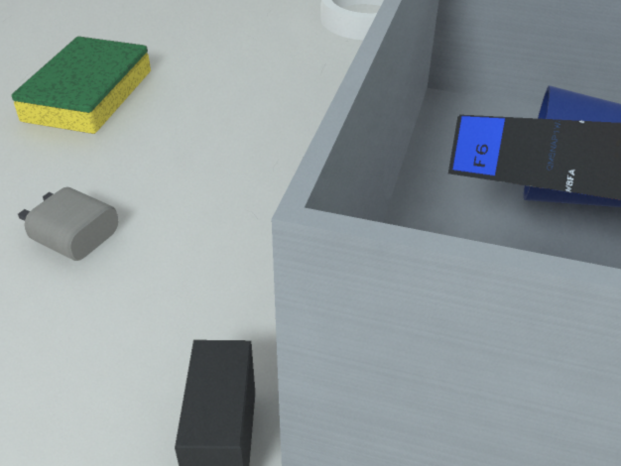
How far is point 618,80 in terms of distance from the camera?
56.5 cm

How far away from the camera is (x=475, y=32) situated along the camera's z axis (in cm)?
57.3

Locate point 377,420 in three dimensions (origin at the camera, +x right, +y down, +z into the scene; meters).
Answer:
(0.028, 0.078, 0.288)

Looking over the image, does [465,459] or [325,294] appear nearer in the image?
[325,294]

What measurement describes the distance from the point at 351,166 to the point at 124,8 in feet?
1.741

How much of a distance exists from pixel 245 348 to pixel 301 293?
105 mm

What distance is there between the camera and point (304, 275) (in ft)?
0.797

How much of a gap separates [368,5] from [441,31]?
0.645ft

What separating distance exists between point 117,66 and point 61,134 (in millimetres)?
79

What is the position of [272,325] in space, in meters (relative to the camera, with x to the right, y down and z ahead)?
(-0.023, 0.056, 0.416)

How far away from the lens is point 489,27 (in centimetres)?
56.7

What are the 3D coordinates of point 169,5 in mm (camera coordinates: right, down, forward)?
(-154, -248, 751)

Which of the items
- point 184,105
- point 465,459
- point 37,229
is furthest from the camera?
point 184,105

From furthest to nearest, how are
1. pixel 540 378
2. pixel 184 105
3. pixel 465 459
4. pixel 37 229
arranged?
pixel 184 105
pixel 37 229
pixel 465 459
pixel 540 378

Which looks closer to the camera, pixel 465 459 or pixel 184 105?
pixel 465 459

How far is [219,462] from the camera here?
0.312m

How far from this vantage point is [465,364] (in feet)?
0.817

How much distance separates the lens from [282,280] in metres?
0.248

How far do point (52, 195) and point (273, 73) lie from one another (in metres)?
0.255

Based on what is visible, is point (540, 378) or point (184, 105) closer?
point (540, 378)

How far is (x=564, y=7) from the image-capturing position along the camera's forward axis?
0.540m

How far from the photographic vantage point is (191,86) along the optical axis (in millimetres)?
623

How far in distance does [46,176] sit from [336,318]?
35.0 centimetres
